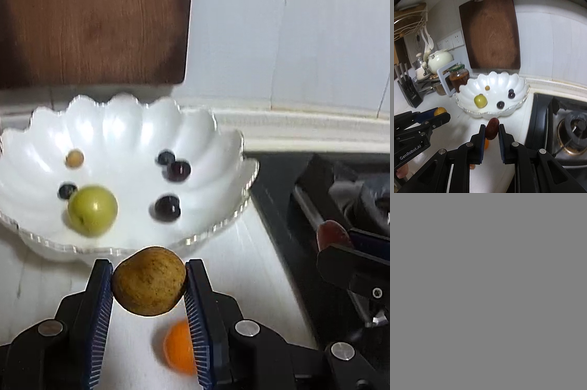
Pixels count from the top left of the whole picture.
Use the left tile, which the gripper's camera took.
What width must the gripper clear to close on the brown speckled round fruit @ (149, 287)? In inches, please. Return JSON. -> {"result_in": 1.1}
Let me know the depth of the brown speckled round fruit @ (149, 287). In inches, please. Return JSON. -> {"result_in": 4.1}
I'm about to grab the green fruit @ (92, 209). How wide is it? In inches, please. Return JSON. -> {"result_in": 1.9}
